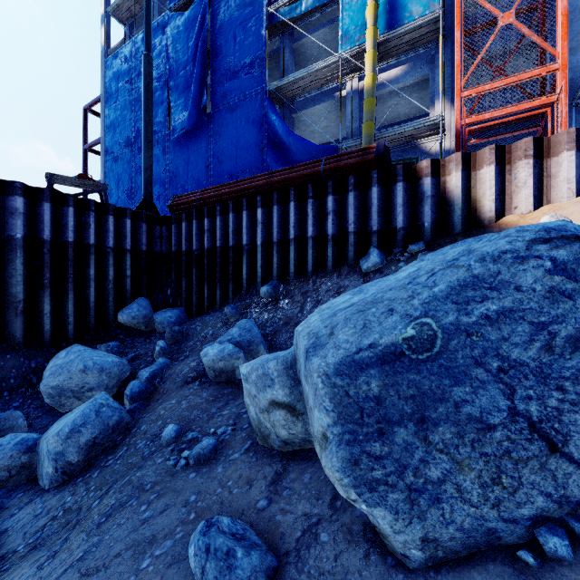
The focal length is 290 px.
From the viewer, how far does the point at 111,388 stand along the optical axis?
5.51 metres

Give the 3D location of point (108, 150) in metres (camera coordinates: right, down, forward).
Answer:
(-14.44, -11.06, 23.05)

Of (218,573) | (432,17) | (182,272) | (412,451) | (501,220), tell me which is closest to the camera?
(412,451)

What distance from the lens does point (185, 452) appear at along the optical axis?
106 inches

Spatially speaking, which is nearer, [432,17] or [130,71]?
[432,17]

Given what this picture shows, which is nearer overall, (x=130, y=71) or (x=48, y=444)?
(x=48, y=444)

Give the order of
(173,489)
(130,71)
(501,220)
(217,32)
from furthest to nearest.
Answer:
(130,71)
(217,32)
(501,220)
(173,489)

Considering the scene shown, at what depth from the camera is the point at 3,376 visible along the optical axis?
20.2 ft

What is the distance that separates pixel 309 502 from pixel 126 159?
26062 millimetres

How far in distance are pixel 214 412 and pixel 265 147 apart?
14440 millimetres

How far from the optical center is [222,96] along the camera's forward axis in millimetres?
16578

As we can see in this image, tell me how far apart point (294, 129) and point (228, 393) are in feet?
55.1

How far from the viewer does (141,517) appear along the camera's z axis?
2.06 metres

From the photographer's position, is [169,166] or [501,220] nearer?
[501,220]

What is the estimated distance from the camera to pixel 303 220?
23.2ft

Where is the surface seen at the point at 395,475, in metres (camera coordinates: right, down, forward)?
(0.38, 0.67, 1.04)

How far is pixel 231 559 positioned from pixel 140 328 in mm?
7939

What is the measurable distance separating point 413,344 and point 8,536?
14.4 feet

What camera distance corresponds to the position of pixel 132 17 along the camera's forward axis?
2406 centimetres

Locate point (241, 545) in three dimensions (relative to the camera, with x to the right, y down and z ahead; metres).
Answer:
(-0.21, 1.11, 1.26)

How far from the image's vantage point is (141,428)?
381 cm

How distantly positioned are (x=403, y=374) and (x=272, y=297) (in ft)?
19.1

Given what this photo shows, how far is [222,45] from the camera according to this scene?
16578mm
